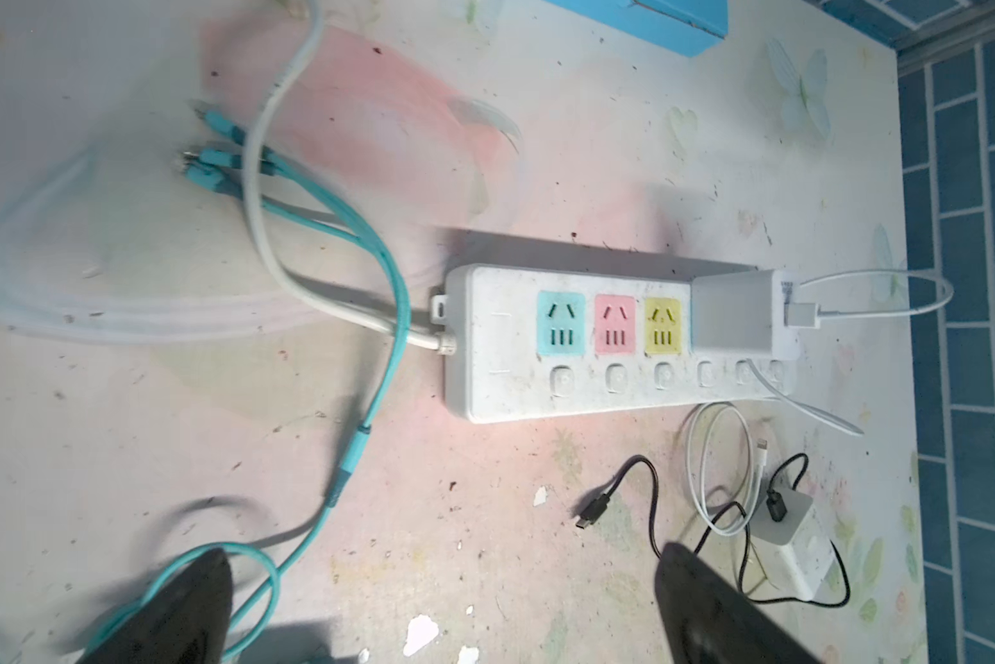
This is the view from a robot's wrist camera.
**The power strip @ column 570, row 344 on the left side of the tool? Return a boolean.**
false

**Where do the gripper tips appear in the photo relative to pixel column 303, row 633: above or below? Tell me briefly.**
The gripper tips appear above pixel column 303, row 633 in the photo.

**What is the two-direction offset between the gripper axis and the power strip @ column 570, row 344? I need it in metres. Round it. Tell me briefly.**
You'd move 0.07 metres to the right and 0.04 metres down.

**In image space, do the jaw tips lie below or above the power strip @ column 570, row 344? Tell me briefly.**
In the image, the jaw tips are below the power strip @ column 570, row 344.

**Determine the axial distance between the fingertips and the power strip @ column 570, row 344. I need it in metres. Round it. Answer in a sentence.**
The forward offset of the power strip @ column 570, row 344 from the gripper's fingertips along the approach axis is 0.15 metres.

